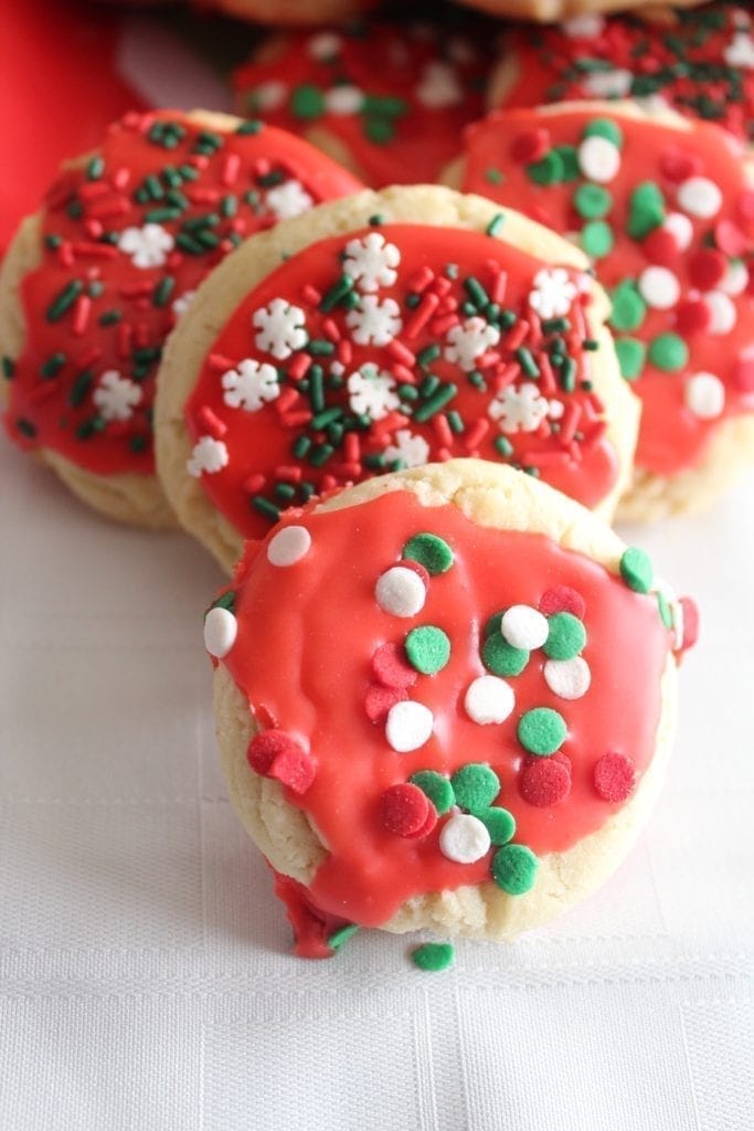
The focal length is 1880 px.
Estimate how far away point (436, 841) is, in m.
0.244
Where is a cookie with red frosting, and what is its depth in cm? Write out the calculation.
Position in the image: (442, 704)
Opposite edges: (296, 948), (581, 510)
Span in pixels = √((581 - 296)² + (948 - 510)²) = 523 px
Real span ≈ 6.9 cm
Distance from the camera = focal length · real span / span in pixels = 1880 · 6.9 / 523 = 24.8 cm
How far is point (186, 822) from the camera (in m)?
0.271
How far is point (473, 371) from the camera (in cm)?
27.4
